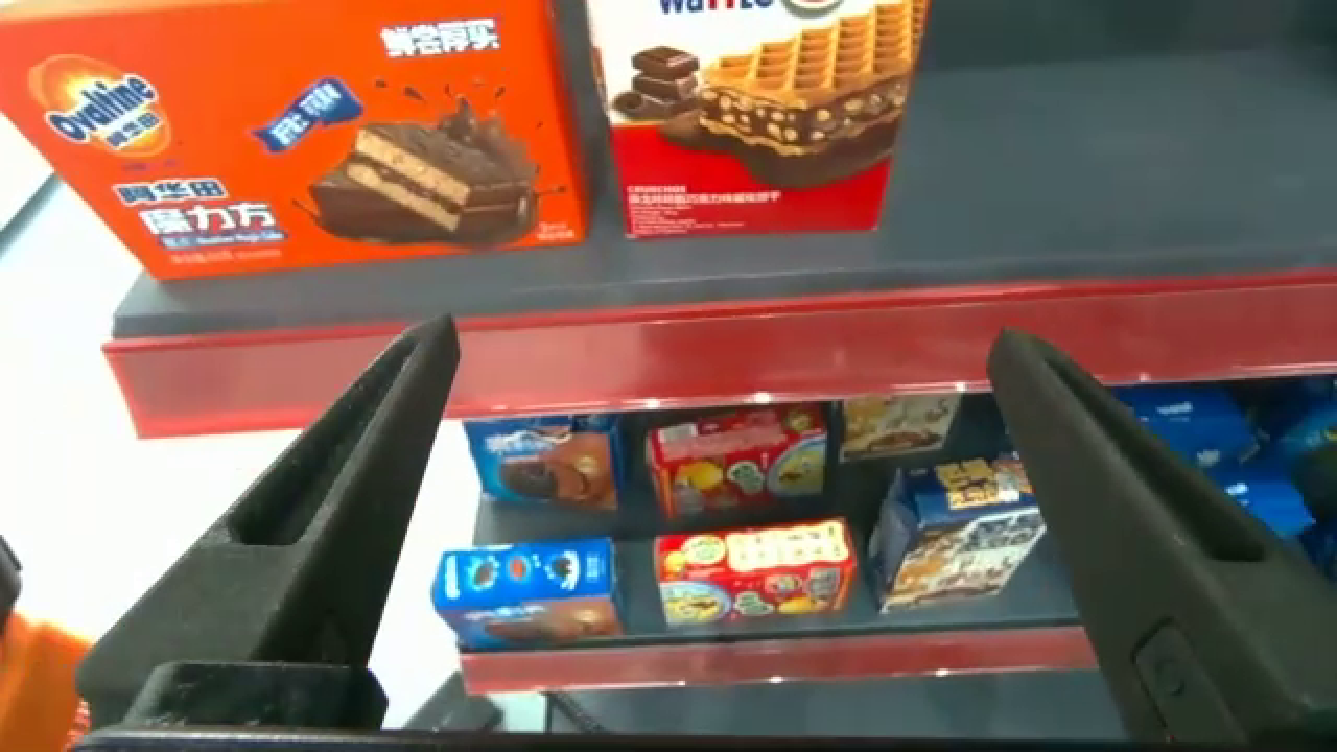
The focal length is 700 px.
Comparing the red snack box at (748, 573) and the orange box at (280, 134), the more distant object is the red snack box.
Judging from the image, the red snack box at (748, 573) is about 14 centimetres long.
